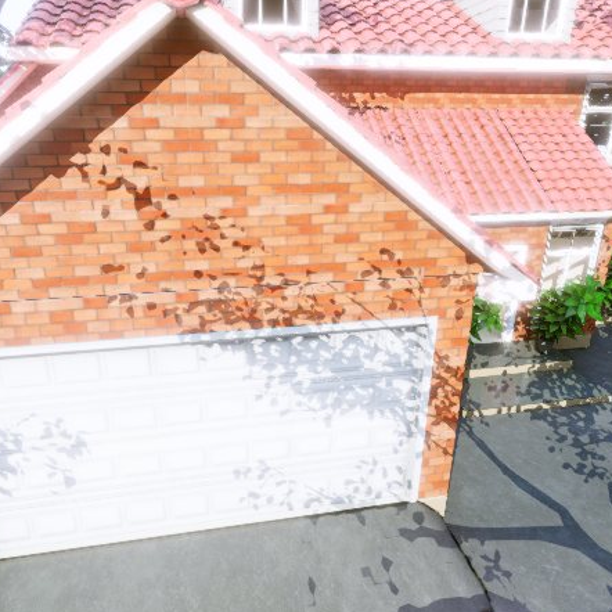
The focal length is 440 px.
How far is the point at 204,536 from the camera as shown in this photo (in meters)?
5.32

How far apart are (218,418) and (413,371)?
7.63 ft

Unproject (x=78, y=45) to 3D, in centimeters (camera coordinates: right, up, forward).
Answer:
(-419, 480, 754)

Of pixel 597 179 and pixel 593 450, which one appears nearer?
pixel 593 450

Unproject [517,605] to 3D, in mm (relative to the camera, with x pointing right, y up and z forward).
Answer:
(2227, -3176, 5147)

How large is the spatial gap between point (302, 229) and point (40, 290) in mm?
2526

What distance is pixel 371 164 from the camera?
3993 millimetres

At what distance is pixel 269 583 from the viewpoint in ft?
16.4

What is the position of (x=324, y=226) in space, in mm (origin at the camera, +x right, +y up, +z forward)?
(172, 798, 4361)

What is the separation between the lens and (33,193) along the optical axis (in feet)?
11.9

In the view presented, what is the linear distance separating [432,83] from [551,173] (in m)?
3.25

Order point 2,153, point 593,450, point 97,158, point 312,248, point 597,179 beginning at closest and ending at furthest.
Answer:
point 2,153
point 97,158
point 312,248
point 593,450
point 597,179

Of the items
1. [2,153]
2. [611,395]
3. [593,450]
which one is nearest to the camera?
[2,153]

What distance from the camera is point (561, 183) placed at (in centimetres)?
950

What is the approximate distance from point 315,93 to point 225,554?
16.2 ft

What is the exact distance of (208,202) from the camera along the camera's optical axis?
401 cm

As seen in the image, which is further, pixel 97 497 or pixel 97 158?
pixel 97 497

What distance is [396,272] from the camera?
4725 millimetres

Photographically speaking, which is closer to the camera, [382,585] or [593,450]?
[382,585]

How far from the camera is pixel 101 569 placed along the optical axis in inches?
193

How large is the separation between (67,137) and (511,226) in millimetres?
8527

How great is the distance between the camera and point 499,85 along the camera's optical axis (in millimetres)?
10333

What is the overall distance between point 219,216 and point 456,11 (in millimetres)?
10595
